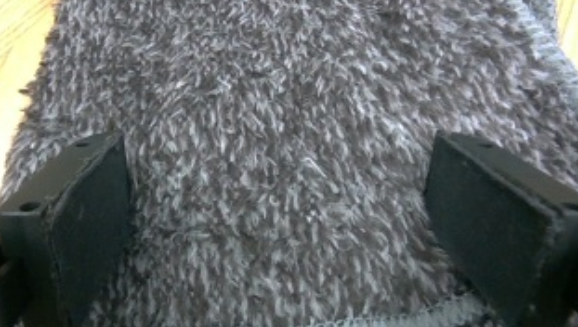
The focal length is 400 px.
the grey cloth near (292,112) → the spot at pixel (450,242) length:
4.6 cm
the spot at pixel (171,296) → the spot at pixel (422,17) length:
10.2 cm
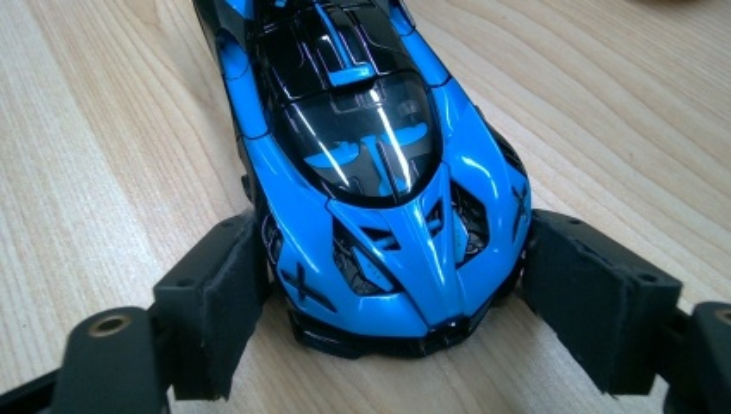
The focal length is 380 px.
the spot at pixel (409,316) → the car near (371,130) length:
4.0 cm
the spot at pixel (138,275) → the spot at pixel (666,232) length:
15.7 cm
